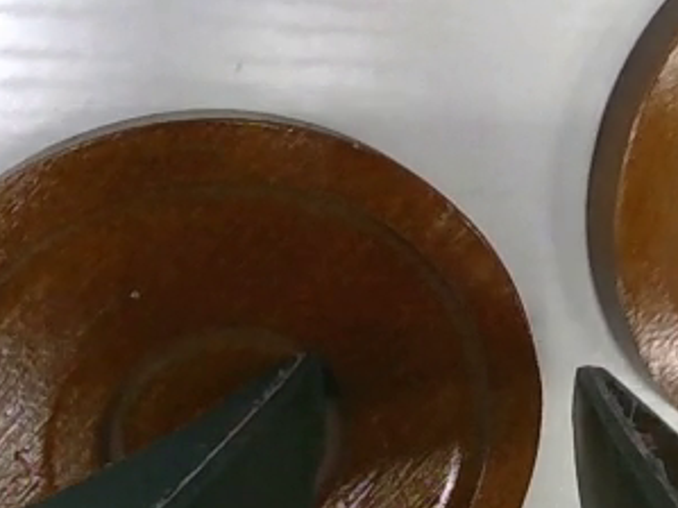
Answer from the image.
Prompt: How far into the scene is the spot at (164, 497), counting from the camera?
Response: 3.5 in.

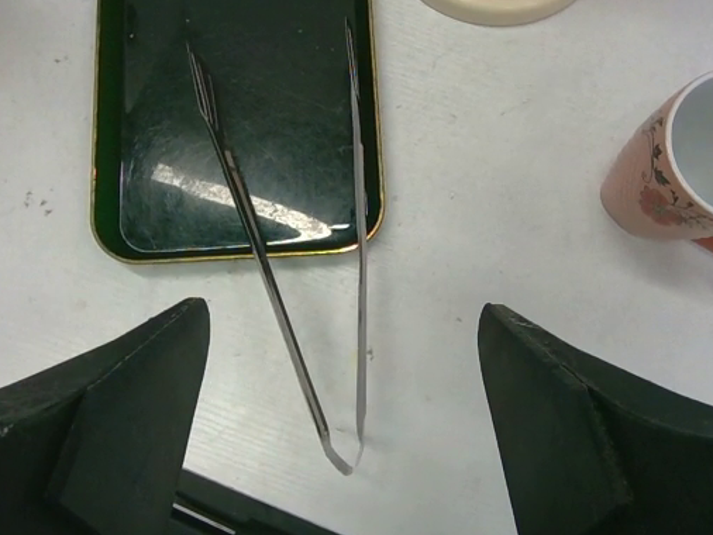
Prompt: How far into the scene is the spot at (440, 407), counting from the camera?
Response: 13.7 in.

